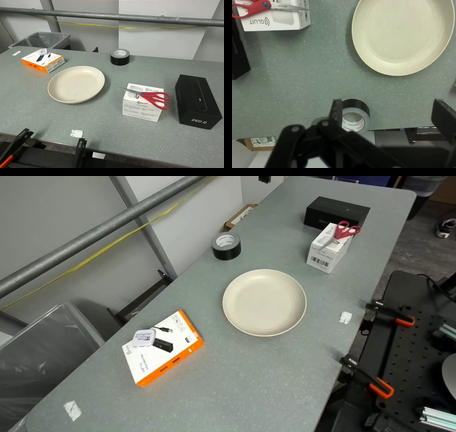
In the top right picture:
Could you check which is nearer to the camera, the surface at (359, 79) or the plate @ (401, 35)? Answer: It looks like the plate @ (401, 35) is nearer.
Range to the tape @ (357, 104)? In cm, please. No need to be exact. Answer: Maybe 54 centimetres.
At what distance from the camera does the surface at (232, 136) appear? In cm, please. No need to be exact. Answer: It's 68 centimetres away.
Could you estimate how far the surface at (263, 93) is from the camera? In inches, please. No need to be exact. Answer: It's 23 inches away.
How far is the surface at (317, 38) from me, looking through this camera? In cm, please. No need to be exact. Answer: I'd say 49 centimetres.
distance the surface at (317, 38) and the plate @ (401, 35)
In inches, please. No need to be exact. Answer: Just about 9 inches.
